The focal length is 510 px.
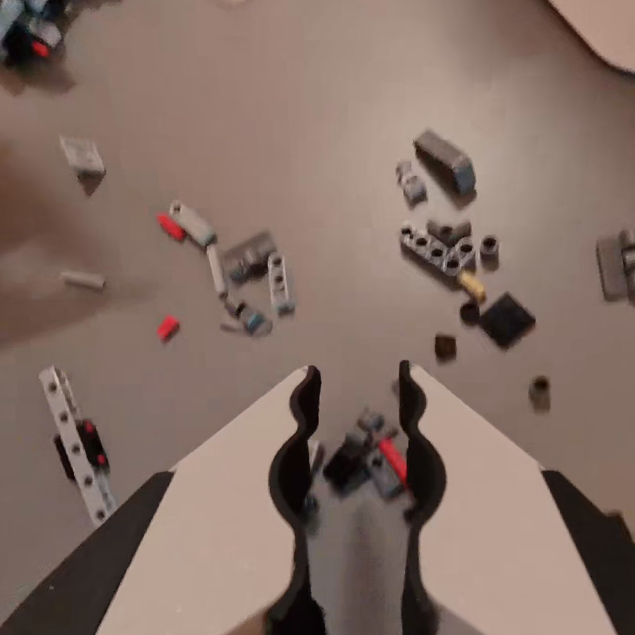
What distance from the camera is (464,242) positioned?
0.670 ft

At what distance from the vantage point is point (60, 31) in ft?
1.065

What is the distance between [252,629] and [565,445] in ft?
0.493

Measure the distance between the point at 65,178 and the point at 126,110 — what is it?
4.6 cm

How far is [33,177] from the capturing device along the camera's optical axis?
0.970 feet

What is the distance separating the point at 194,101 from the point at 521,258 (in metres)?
0.178

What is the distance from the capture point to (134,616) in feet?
0.208

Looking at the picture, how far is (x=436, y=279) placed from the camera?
211 millimetres

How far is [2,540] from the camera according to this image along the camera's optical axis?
8.95 inches

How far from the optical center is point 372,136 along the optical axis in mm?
244

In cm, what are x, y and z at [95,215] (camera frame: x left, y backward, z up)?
(10.6, -27.5, 4.5)

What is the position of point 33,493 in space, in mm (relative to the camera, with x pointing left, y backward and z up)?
(128, -231, -82)

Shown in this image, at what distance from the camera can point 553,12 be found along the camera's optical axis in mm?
238

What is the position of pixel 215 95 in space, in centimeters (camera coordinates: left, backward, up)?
(4.6, -27.8, 10.1)

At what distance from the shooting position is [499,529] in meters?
0.074
